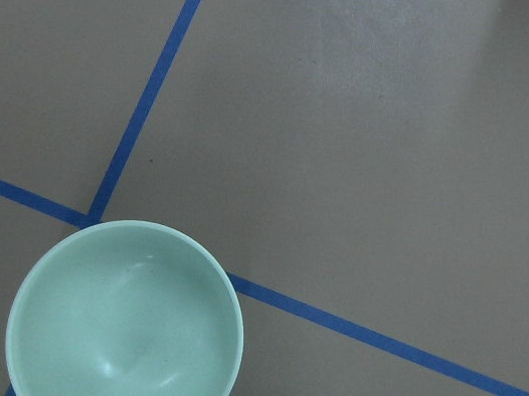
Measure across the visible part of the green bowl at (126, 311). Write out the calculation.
Actual span ≈ 12.8 cm
Edge pixels: (12, 308), (239, 308)
Span in the image = 239 − 12 = 227 px
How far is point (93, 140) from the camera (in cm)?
33.0
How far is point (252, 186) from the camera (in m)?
0.33
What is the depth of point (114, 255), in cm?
29.9
